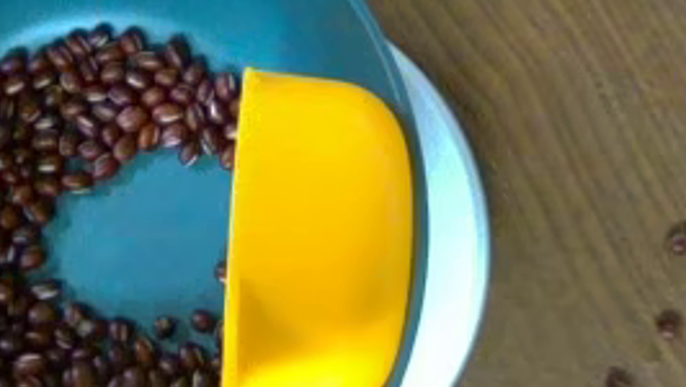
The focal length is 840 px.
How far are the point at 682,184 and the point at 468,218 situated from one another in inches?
3.04

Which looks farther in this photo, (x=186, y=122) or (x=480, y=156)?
(x=480, y=156)

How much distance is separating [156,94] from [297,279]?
0.111 m

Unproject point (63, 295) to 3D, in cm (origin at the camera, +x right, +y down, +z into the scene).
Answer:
(-7.9, 2.9, 22.9)

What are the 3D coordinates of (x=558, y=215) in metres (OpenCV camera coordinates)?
(0.064, 0.007, 0.262)

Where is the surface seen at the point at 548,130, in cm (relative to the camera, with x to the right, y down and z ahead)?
(6.2, -1.9, 26.5)

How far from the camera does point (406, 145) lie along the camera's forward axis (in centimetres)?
15.0

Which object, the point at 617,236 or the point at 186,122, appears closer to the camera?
the point at 186,122

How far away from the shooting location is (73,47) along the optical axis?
9.00 inches

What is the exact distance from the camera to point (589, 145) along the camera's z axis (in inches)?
10.40

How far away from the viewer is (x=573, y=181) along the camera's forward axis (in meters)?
0.263

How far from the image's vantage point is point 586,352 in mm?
259

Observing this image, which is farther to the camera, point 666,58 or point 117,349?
point 666,58

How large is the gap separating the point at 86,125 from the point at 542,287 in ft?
0.471

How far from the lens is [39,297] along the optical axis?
226mm

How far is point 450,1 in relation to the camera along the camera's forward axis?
0.269 metres

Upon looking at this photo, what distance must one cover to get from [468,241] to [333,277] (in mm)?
95

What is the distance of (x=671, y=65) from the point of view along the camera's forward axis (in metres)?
0.266

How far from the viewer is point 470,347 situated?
9.33 inches

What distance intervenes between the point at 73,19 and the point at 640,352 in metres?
0.192

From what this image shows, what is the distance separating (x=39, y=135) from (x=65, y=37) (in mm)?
29
